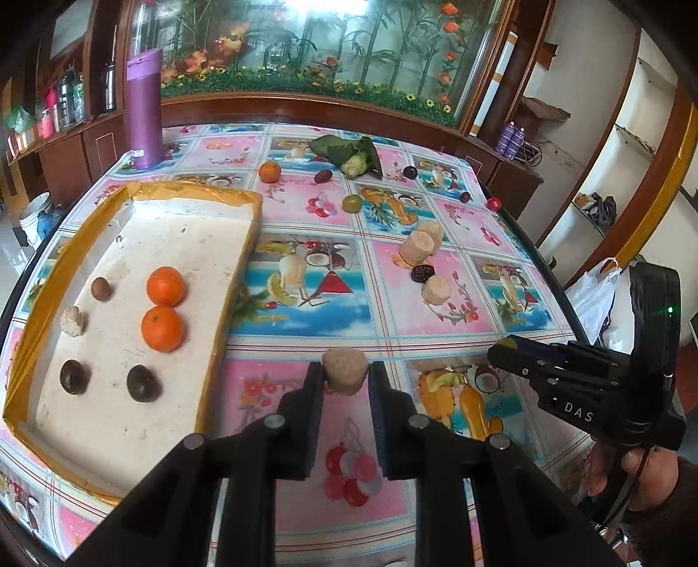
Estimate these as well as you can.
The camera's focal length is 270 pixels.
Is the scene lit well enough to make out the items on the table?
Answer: Yes, the table is brightly enough lit for the items on it to be seen clearly.
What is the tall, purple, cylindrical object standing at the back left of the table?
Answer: It looks like a purple bottle with a lid.
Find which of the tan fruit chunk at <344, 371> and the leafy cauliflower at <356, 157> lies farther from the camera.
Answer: leafy cauliflower
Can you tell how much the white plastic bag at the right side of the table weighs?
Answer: No, the photo can't show how much the bag weighs.
